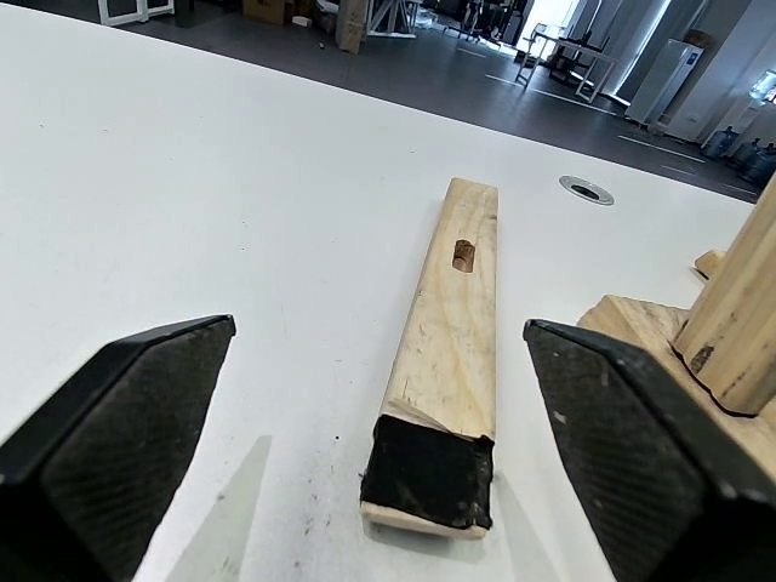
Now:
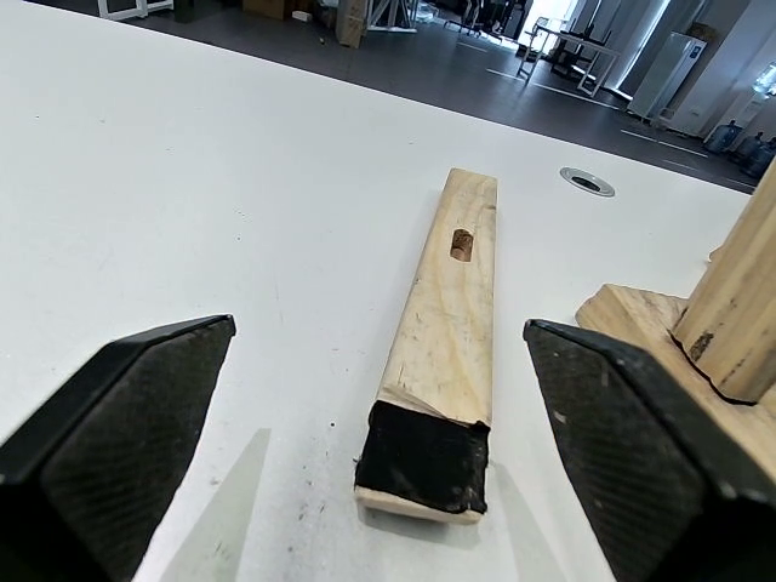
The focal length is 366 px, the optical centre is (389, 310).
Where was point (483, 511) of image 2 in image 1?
[488, 526]
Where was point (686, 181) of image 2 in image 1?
[684, 188]
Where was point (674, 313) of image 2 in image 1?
[675, 324]
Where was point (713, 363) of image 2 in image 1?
[714, 375]
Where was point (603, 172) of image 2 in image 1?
[602, 180]
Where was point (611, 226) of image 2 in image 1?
[610, 234]
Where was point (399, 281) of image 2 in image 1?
[401, 292]
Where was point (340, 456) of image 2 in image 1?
[345, 470]
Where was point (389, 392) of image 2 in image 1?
[394, 406]
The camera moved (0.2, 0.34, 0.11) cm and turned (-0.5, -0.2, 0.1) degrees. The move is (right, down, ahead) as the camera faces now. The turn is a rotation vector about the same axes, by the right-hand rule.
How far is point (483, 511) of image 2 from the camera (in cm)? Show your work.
In image 1: (488, 526)
Lens distortion: small
Corrected for the turn = (488, 526) rotated by (0.5, 0.2, -0.1) degrees = (489, 522)
Shift in y = 522 - 511 = 11 px
Pixels from centre = 522 - 310 = 212 px
Depth = (focal length * move down - pixels from centre * move ahead) / shift = (366 * 0.34 - 212 * 0.11) / 11 = (124.44 - 23.32) / 11 = 101.12 / 11 = 9.2 cm
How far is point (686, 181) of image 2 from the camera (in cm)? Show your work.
In image 1: (684, 188)
Lens distortion: small
Corrected for the turn = (684, 188) rotated by (0.5, 0.2, -0.1) degrees = (687, 184)
Shift in y = 184 - 181 = 3 px, too small to triangulate
Depth by eye ~ 48.3 cm
